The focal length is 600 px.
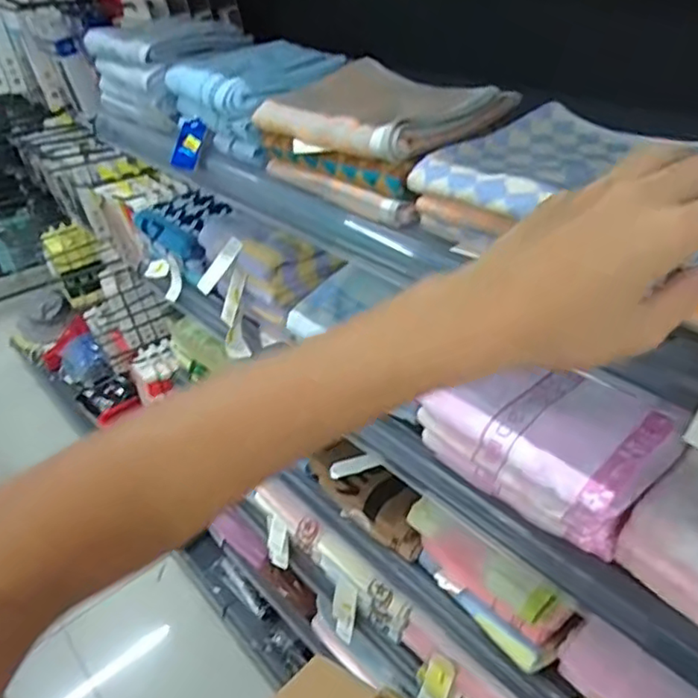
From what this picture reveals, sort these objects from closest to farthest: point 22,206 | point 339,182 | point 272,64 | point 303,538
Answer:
point 339,182 → point 272,64 → point 303,538 → point 22,206

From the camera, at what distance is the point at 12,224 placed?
91.44 inches

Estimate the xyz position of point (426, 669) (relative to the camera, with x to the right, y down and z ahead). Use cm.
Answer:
(11.3, 46.3, 86.6)

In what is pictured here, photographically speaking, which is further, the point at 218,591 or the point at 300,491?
the point at 218,591

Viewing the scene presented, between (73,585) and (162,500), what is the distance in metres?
0.052

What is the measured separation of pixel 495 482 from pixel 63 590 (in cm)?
37.7

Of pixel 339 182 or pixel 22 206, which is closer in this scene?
pixel 339 182

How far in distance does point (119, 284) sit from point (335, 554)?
3.027 ft

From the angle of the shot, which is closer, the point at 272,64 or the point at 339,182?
the point at 339,182

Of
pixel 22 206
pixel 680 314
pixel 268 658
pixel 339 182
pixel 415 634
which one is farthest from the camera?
pixel 22 206

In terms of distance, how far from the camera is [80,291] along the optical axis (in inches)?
66.72

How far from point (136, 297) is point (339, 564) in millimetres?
856

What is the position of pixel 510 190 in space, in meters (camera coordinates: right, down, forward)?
(0.112, -0.110, 0.415)

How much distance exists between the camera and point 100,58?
80.9 centimetres

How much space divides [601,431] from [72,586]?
1.327 feet

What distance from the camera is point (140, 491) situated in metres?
0.267

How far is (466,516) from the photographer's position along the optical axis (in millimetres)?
692

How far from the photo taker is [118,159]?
1.176 meters

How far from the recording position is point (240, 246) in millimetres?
751

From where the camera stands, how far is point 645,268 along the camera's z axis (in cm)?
26.1

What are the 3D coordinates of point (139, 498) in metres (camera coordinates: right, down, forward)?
(-0.094, 0.067, 0.268)

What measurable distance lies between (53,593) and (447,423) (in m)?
0.366

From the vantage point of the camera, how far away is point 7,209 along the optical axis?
247.3 cm
